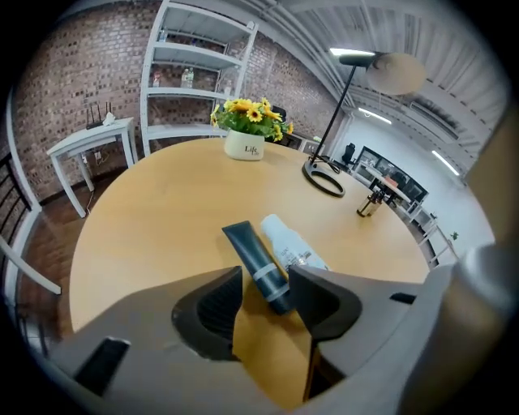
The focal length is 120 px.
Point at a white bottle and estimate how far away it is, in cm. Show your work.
Pixel: (289, 242)
Opposite edges: (278, 261), (302, 238)
Size in pixels = √((302 − 278)² + (261 − 238)²) = 33 px
True size ≈ 3.6 cm
Depth = focal length × true size / size in pixels = 120 × 3.6 / 33 = 13.1 cm
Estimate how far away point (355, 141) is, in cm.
403.9
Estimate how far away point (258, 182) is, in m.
0.276
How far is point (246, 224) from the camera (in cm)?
15.7
